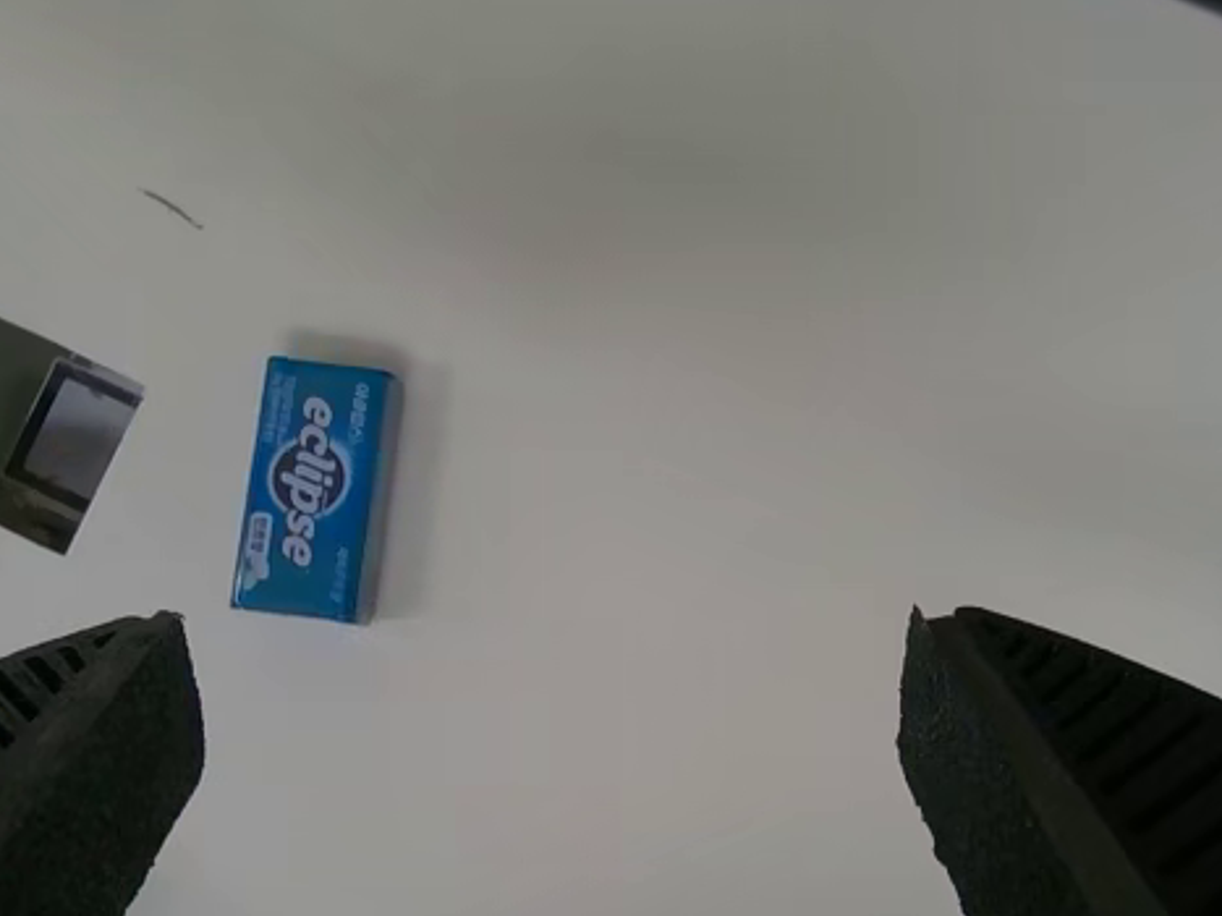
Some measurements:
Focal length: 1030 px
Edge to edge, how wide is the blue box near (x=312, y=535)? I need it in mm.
The true width of the blue box near (x=312, y=535) is 40 mm.
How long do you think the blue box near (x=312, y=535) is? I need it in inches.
From one end to the other, the blue box near (x=312, y=535) is roughly 2.9 in.
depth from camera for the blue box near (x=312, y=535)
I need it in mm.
The range from the camera to the blue box near (x=312, y=535) is 305 mm.
